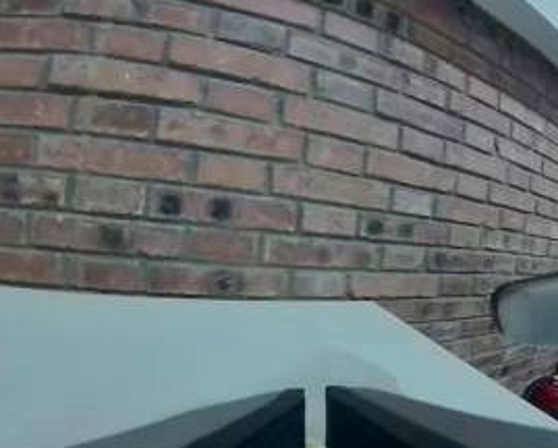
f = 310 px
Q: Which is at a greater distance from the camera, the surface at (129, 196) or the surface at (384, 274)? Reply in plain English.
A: The farther one is the surface at (384, 274).
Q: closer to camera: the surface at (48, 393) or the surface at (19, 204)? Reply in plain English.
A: Should be the surface at (48, 393).
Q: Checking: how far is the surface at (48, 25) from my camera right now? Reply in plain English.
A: Depth: 15.2 inches.
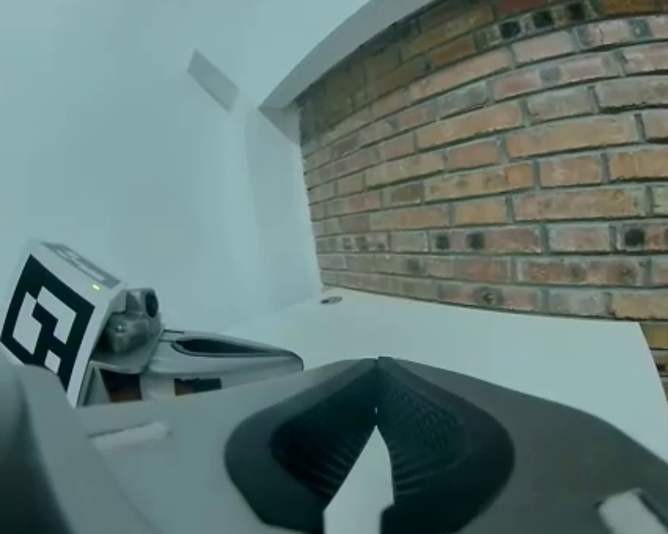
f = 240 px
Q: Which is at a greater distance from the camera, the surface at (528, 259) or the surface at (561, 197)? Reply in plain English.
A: The farther one is the surface at (528, 259).
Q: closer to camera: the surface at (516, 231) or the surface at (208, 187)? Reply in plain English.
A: Should be the surface at (516, 231).
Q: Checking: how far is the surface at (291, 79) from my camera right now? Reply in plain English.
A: Depth: 23.1 inches.
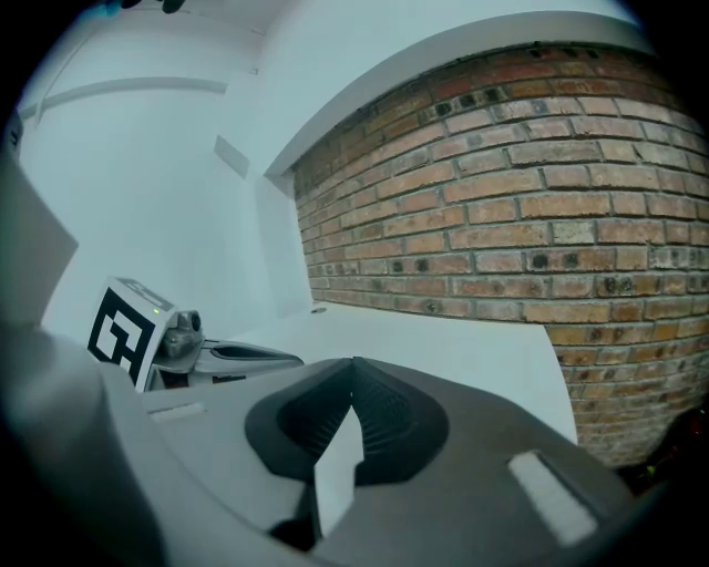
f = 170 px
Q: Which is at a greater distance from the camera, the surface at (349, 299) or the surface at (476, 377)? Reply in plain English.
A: The farther one is the surface at (349, 299).
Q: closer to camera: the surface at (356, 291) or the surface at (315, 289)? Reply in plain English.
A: Should be the surface at (356, 291).
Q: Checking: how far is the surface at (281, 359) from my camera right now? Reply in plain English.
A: Depth: 5.8 inches.
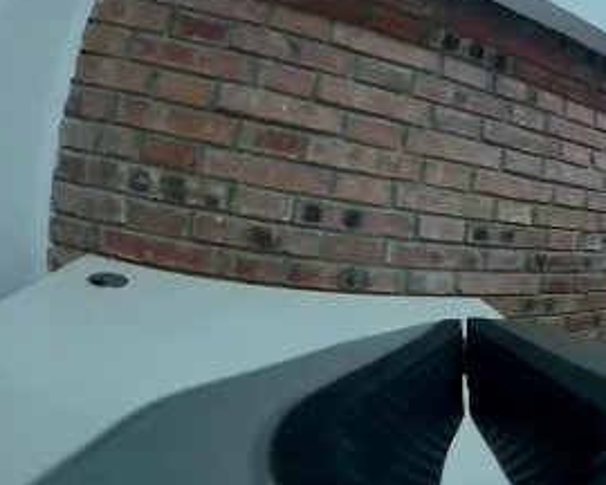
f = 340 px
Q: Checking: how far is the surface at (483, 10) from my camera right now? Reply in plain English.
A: Depth: 22.5 inches.
